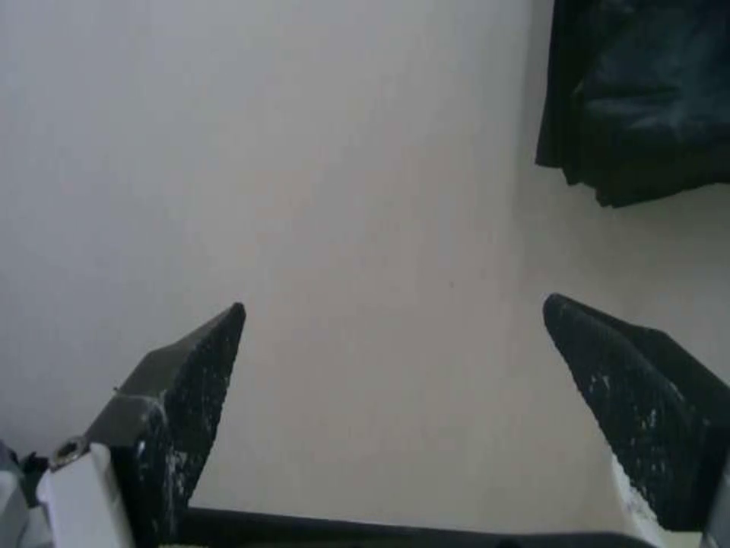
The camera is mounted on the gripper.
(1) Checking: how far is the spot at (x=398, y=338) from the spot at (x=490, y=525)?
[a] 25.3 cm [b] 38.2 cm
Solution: a
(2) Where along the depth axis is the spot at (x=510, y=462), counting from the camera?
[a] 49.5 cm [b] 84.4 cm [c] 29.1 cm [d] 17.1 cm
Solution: a
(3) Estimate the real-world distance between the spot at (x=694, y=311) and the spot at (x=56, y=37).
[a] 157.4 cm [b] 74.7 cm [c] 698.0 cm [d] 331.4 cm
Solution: b
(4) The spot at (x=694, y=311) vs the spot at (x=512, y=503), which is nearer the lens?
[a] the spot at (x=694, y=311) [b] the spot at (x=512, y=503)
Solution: a
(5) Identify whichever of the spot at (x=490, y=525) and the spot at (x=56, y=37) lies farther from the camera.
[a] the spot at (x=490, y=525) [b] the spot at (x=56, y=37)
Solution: a
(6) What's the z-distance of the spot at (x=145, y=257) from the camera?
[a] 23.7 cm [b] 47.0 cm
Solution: b
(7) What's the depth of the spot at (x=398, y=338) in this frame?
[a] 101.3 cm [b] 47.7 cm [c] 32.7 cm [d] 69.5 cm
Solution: b
